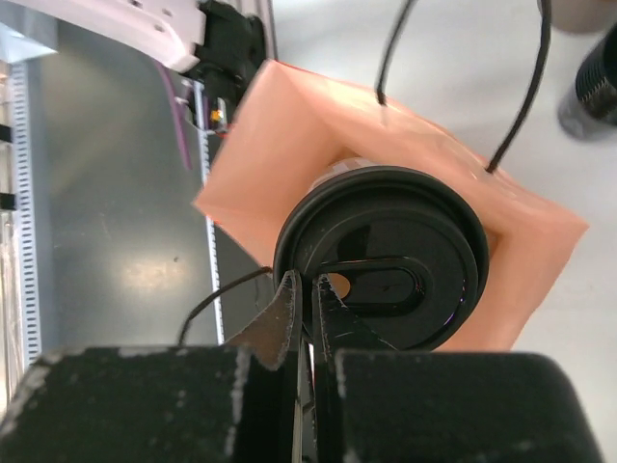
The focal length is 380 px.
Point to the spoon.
I can't tell, because I don't see any spoon.
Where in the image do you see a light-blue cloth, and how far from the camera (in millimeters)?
I don't see any light-blue cloth in this image.
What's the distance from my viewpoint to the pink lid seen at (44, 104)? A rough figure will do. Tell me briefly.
I can't see the pink lid here.
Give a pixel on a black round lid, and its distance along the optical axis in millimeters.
(386, 266), 150mm
